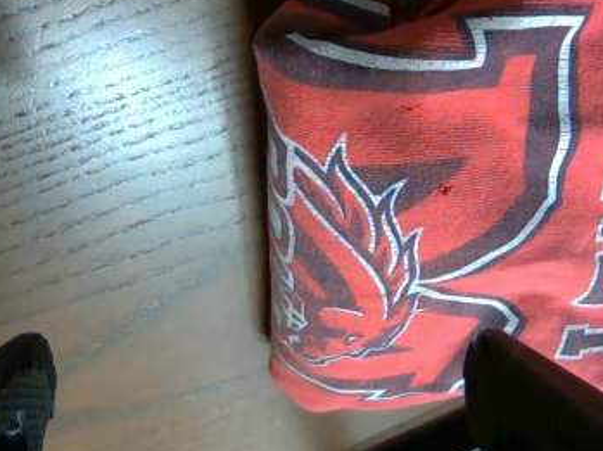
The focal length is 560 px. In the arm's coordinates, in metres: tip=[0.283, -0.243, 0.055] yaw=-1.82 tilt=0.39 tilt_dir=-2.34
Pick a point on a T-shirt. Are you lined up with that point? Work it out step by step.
T-shirt: pixel (536, 80)
Where the gripper would land: (173, 147)
Offset right in the image ≈ 0.065 m
Offset up in the image ≈ 0.031 m
Image right, in the arm's axes = (cos(yaw), sin(yaw)) = (cos(-1.82), sin(-1.82)) = (-0.247, -0.969)
Image up, in the arm's axes = (-sin(yaw), cos(yaw)) = (0.969, -0.247)
Move = offset right * image right + offset up * image up = 0.065 * (-0.247, -0.969) + 0.031 * (0.969, -0.247) = (0.014, -0.071) m
New position = tip + move = (0.283, -0.243) + (0.014, -0.071) = (0.297, -0.314) m
Length of the move = sqrt(0.014^2 + (-0.071)^2) = 0.072 m
Lined up (within 0.02 m)? 0.072 >= 0.02, so no
